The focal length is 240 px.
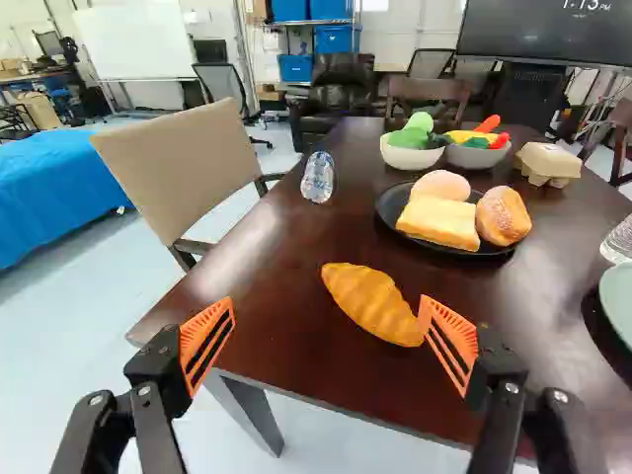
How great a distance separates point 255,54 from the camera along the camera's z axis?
3.094 m

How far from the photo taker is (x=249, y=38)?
301.6cm

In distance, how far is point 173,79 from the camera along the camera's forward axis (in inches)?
146.07

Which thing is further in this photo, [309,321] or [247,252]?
[247,252]

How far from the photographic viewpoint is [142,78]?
12.369 feet

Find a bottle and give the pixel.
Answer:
[618, 244]

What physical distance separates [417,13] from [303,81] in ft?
5.121

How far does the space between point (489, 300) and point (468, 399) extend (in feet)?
0.727

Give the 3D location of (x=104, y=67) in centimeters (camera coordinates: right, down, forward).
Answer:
(-366.6, -298.5, 378.8)

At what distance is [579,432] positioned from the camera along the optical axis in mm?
82

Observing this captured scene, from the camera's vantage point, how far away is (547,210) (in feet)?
1.502

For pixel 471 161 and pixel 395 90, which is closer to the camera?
pixel 471 161

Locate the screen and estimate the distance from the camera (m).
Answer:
(553, 38), 2.107 m

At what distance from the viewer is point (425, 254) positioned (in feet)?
1.182

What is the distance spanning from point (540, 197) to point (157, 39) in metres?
5.012

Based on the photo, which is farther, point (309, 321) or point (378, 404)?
point (309, 321)

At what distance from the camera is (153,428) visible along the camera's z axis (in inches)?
3.53

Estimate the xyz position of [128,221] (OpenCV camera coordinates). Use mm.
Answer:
(-1489, -187, 1786)

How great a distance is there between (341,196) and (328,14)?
3.202m
